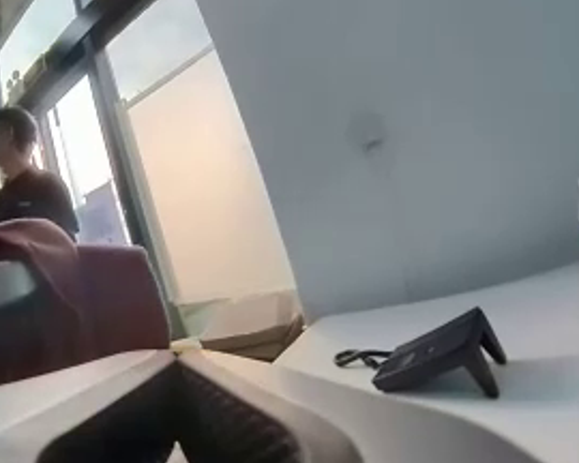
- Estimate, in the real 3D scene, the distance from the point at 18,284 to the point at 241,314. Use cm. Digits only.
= 94.9
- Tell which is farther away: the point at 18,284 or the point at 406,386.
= point at 406,386
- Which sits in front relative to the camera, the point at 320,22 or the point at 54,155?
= point at 320,22
